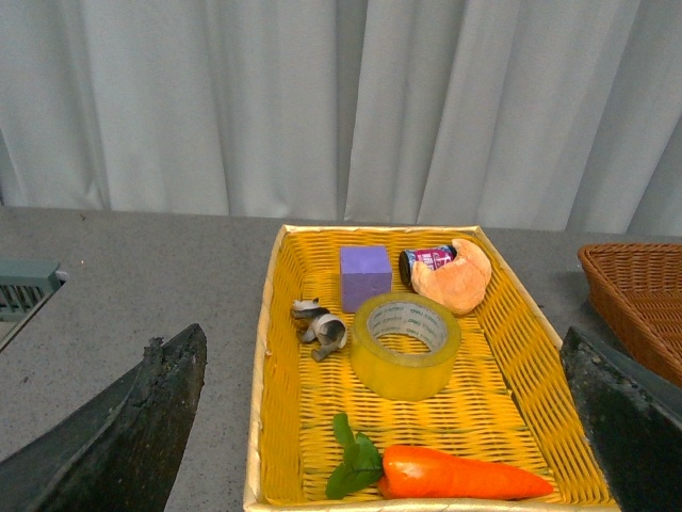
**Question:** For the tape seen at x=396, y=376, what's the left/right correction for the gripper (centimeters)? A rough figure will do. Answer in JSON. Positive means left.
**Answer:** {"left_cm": -4}

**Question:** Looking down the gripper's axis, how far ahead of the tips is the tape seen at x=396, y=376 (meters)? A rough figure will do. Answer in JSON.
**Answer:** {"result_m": 0.21}

